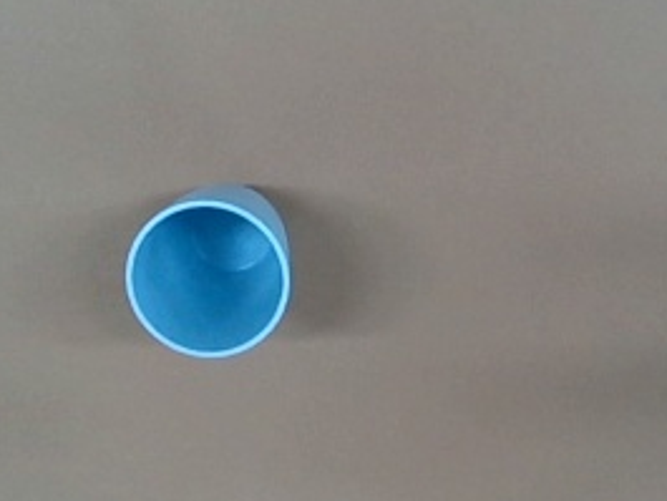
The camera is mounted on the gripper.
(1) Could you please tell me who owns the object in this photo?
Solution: Sorry, the photo can't show that.
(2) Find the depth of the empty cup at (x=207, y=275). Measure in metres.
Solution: 0.564 m.
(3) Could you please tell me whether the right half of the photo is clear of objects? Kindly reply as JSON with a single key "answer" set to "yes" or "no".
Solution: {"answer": "yes"}
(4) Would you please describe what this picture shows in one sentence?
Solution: An empty blue cup stands on a plain grey-brown surface, seen from above.
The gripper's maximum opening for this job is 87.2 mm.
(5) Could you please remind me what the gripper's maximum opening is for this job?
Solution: 87.2 mm
